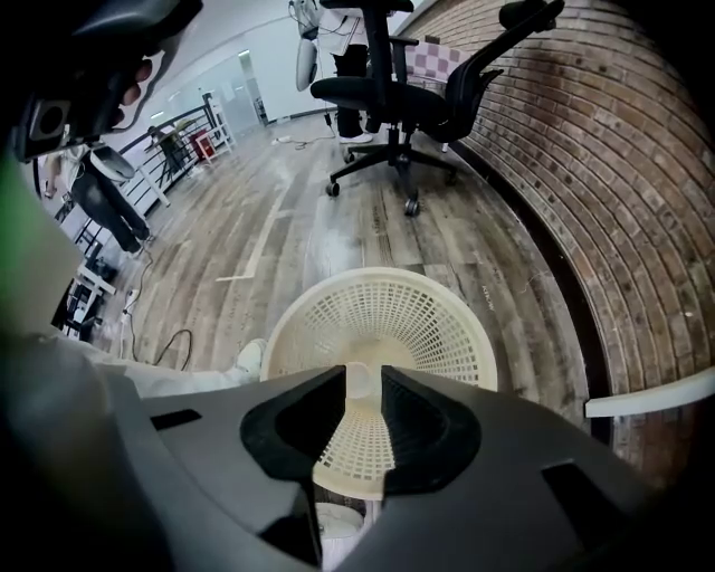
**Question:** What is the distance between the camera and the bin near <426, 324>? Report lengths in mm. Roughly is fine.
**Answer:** roughly 237 mm

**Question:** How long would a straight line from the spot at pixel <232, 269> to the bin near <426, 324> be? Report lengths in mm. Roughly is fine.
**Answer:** roughly 726 mm

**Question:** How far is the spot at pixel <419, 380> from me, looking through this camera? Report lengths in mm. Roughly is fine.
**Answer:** roughly 87 mm

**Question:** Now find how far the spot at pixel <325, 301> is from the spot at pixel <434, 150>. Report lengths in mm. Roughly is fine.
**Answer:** roughly 1461 mm

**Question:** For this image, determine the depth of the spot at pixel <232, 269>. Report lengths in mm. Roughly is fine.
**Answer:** roughly 594 mm

